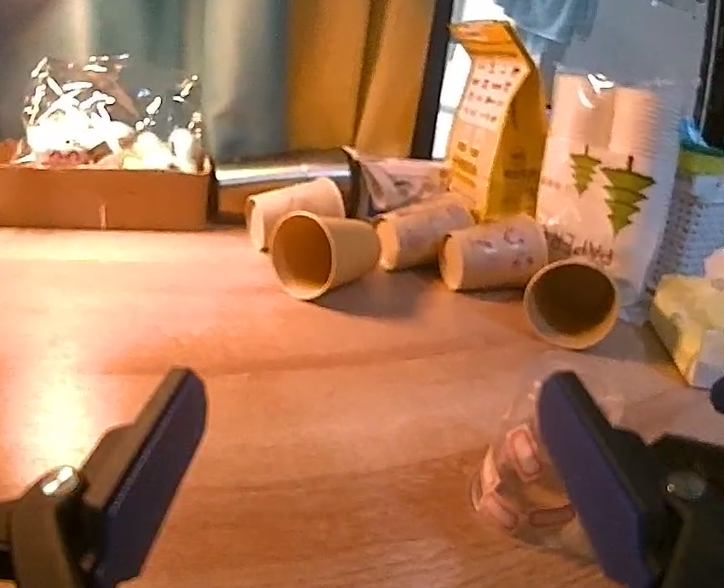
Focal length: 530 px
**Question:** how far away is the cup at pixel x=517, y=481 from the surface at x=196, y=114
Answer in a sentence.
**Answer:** The segment joining the surface at x=196, y=114 and the cup at pixel x=517, y=481 has a length of 54.0 cm.

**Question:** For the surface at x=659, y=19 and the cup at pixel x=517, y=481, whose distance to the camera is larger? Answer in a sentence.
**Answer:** In terms of distance to the camera, between the surface at x=659, y=19 and the cup at pixel x=517, y=481 the larger belongs to the surface at x=659, y=19.

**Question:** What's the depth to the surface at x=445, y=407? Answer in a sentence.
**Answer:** Looking through the camera, the surface at x=445, y=407 is about 31.3 cm away.

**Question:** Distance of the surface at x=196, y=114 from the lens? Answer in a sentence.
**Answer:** The camera sees the surface at x=196, y=114 at a depth of 58.0 cm.

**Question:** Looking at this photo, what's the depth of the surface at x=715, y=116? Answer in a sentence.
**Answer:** The range from the camera to the surface at x=715, y=116 is 100.7 cm.

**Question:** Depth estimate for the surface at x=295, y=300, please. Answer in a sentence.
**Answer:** Measured from the camera, the surface at x=295, y=300 is 42.4 cm away.

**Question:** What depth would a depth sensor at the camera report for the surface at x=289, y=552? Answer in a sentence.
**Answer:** The surface at x=289, y=552 is at a depth of 20.1 cm.

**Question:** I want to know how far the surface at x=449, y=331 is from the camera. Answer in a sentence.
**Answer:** The camera's distance to the surface at x=449, y=331 comes out to 40.9 cm.

